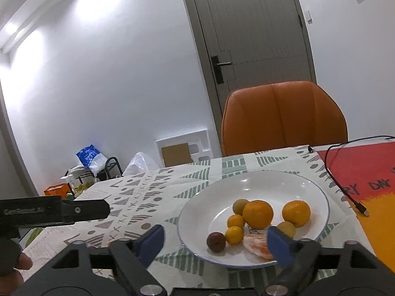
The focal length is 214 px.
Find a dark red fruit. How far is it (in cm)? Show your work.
Position in the image: (216, 241)
Opposite edges: (216, 231), (216, 253)
Size in pixels = 253 - 231 = 22 px
Physical size ≈ 2.8 cm
Distance = focal length × physical size / size in pixels = 214 × 2.8 / 22 = 27.2 cm
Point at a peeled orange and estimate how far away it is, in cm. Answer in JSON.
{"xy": [256, 244], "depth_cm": 23.3}
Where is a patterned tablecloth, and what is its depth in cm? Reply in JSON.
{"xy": [140, 200], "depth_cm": 45.0}
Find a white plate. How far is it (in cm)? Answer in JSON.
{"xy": [309, 186], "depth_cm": 29.8}
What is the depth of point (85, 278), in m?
0.055
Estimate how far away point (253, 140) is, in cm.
74.1
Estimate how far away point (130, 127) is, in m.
1.794
